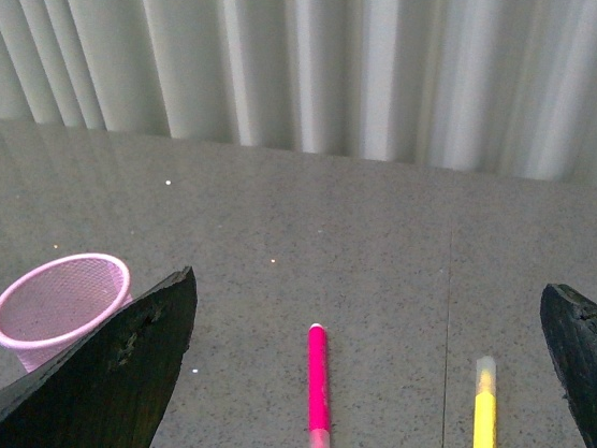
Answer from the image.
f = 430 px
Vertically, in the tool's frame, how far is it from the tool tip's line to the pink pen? down: 23.2 centimetres
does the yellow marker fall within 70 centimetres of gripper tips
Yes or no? yes
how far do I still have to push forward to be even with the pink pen around 11.5 centimetres
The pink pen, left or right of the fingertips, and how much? left: 2.0 centimetres
